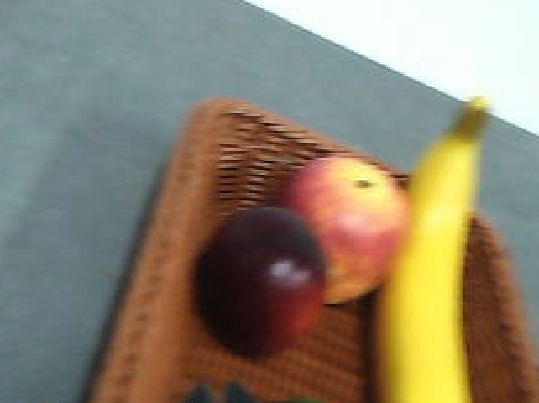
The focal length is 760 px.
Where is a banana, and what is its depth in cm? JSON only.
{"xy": [420, 383], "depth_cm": 34.8}
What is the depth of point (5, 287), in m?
0.345
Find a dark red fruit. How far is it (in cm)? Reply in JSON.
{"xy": [261, 269], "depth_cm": 33.6}
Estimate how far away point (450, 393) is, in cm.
34.5
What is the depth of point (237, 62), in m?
0.626
